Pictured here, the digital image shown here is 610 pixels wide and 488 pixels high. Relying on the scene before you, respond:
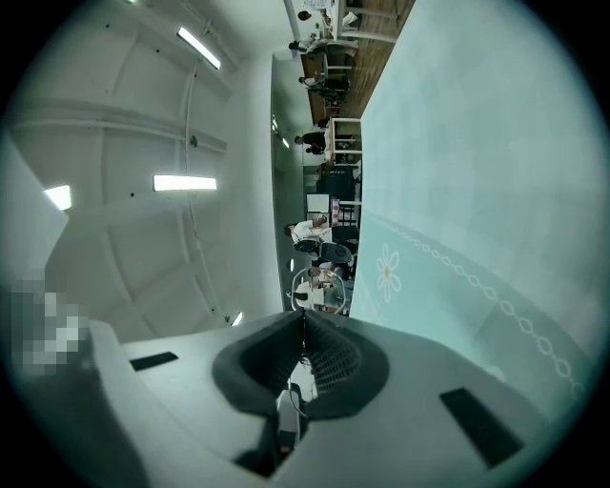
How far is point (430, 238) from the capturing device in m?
0.195

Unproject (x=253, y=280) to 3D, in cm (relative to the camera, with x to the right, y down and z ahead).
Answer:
(-155.4, 118.8, 416.9)

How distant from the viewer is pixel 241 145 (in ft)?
9.928

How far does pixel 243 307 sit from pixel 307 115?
307.28 inches

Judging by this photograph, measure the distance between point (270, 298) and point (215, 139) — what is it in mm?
4650

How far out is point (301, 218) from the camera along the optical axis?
6821mm

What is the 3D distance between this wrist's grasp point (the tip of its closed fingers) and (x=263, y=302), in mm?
4924

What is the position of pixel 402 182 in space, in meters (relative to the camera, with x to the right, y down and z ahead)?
(0.223, -0.134, 0.275)

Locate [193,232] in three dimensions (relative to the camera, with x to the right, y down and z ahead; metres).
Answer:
(-2.444, -0.215, 2.741)

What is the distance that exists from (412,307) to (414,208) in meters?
0.195

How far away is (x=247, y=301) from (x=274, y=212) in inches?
123.21

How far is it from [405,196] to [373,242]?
23.7 cm

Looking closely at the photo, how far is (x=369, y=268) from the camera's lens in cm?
51.1

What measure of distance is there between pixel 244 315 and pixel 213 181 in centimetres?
427.4

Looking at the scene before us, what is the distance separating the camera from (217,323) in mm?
3296

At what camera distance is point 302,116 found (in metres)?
4.837

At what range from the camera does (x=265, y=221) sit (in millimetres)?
3611

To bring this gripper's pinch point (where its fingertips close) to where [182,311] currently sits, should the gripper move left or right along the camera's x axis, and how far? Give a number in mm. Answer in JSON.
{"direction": "left", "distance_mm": 2616}

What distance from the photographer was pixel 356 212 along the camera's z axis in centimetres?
313.3

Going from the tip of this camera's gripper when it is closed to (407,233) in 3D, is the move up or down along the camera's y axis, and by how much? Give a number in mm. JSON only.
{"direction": "up", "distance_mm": 72}

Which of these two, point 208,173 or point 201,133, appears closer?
point 201,133

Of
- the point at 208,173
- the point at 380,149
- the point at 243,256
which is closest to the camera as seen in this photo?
the point at 380,149

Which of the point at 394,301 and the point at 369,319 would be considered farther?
the point at 369,319

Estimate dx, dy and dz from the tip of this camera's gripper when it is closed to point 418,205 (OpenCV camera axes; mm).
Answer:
(222, -121, 118)

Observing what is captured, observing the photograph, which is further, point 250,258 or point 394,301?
point 250,258

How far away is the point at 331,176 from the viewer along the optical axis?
2944mm

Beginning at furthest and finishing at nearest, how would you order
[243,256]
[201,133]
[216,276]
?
[243,256] > [216,276] > [201,133]
